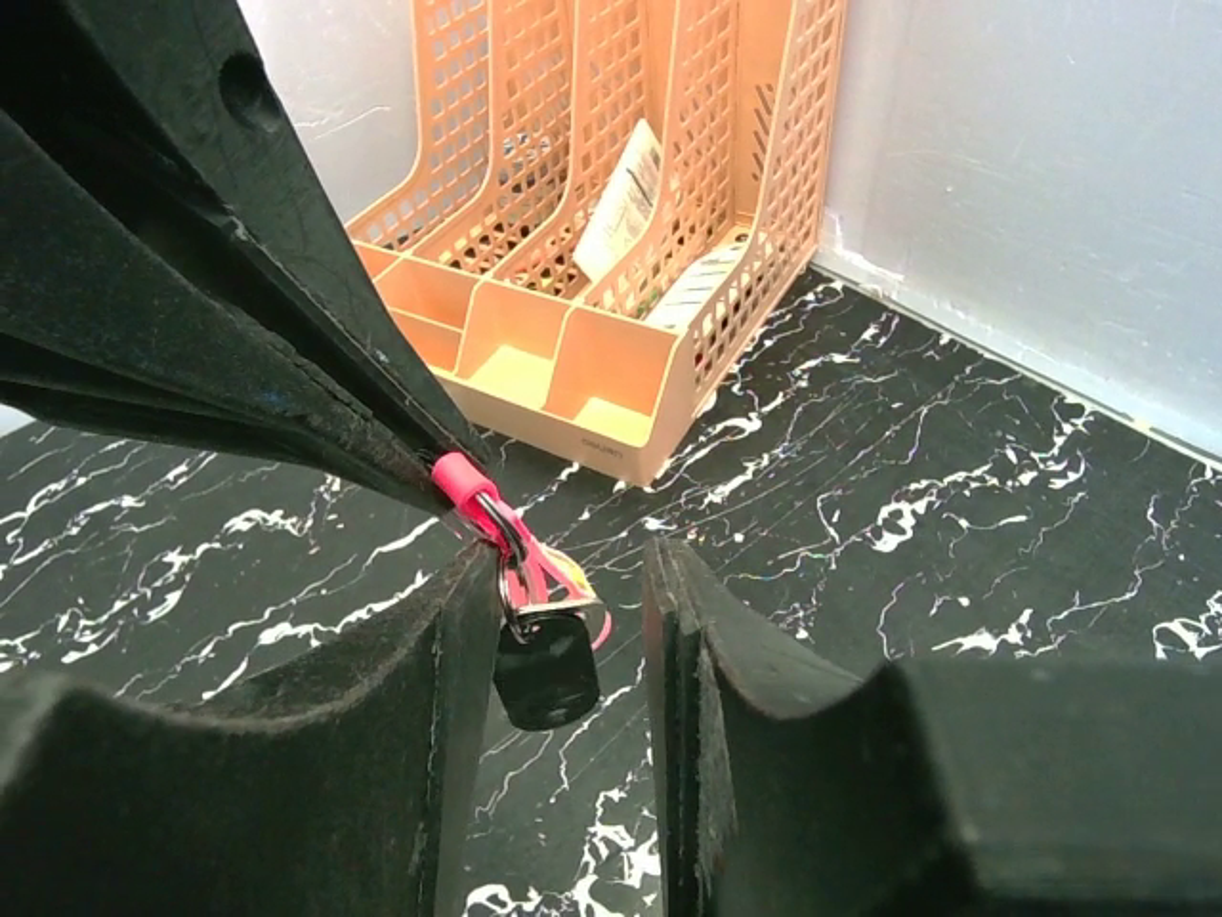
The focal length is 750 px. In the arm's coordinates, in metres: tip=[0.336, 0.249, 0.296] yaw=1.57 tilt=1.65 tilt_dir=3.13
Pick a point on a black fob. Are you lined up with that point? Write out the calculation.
Black fob: at (545, 677)
Spot straight below the gripper: (656, 911)
Gap right in the image ≈ -0.007 m
Gap up in the image ≈ -0.020 m, ignoring height (the point only appears above the landing spot because of the viewpoint)
Image right, in the arm's axes = (cos(yaw), sin(yaw)) = (cos(1.57), sin(1.57)) = (0.001, 1.000)
Image up, in the arm's axes = (-sin(yaw), cos(yaw)) = (-1.000, 0.001)
Move = gap right × image right + gap up × image up = -0.007 × (0.001, 1.000) + (-0.020) × (-1.000, 0.001) = (0.020, -0.007) m
New position = tip + move = (0.336, 0.249) + (0.020, -0.007) = (0.356, 0.242) m
Distance to move = √(0.020² + (-0.007)²) = 0.021 m
Lined up (within 0.02 m)? 0.021 ≥ 0.02, so no
